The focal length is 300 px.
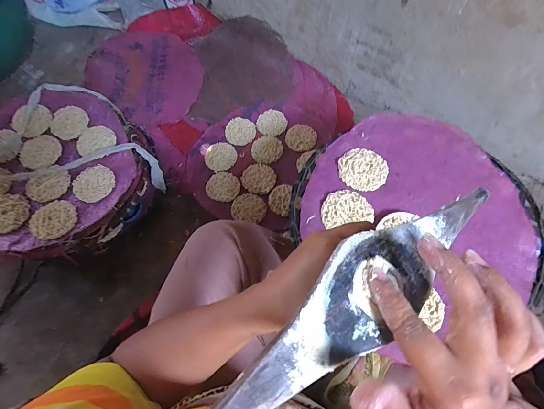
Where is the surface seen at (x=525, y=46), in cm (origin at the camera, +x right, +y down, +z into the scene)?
(41.5, -25.8, 49.0)

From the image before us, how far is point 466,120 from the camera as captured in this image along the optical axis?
0.645m

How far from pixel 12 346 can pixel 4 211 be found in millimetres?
274

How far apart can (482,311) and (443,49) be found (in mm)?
577

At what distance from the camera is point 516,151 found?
62.9cm

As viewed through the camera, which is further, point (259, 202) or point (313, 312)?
point (259, 202)

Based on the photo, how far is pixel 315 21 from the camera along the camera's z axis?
0.679 metres

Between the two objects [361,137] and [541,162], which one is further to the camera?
[541,162]

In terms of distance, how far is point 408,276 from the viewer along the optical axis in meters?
0.212

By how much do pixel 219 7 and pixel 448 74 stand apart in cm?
60.1

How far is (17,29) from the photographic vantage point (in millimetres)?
667

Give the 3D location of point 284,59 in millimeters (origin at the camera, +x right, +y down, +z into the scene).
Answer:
(34, -382, 791)

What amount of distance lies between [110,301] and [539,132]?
0.923 meters

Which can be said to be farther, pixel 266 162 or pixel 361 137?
pixel 266 162

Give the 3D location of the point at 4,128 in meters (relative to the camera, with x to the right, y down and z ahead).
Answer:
(-0.571, -0.162, 0.637)

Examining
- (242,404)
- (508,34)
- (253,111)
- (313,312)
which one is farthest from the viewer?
(253,111)

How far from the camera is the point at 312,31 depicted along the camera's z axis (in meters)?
0.704

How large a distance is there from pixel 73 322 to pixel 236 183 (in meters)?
0.440

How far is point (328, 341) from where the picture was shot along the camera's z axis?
184mm

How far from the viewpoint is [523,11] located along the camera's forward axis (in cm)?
45.9

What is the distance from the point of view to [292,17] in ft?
2.317

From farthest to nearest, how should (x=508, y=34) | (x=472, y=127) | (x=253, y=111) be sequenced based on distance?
1. (x=253, y=111)
2. (x=472, y=127)
3. (x=508, y=34)

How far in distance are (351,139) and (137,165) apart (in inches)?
16.52
